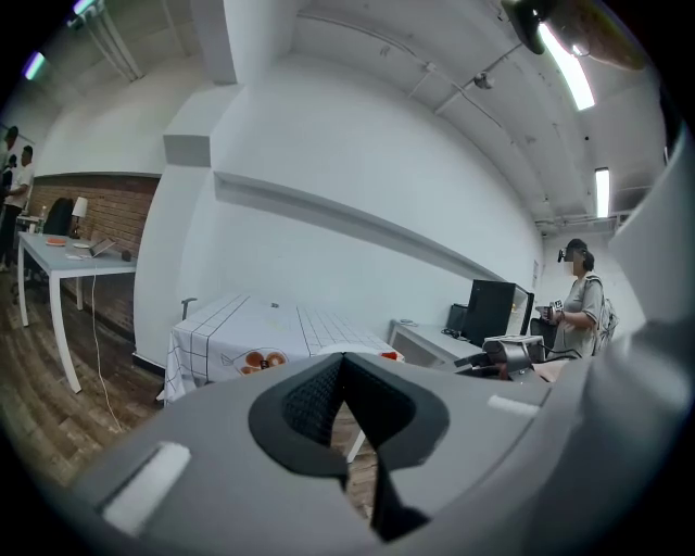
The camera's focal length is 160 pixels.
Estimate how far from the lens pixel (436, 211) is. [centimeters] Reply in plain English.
The depth at pixel (436, 211) is 127 centimeters.
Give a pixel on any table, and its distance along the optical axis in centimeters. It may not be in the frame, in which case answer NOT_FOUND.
(273, 325), 59 centimeters
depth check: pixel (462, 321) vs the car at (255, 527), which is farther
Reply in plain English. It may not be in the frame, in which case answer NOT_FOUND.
NOT_FOUND
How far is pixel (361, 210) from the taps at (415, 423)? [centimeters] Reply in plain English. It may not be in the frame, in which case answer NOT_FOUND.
NOT_FOUND
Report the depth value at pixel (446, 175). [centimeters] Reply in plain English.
The estimated depth of pixel (446, 175) from the camera is 131 centimeters.
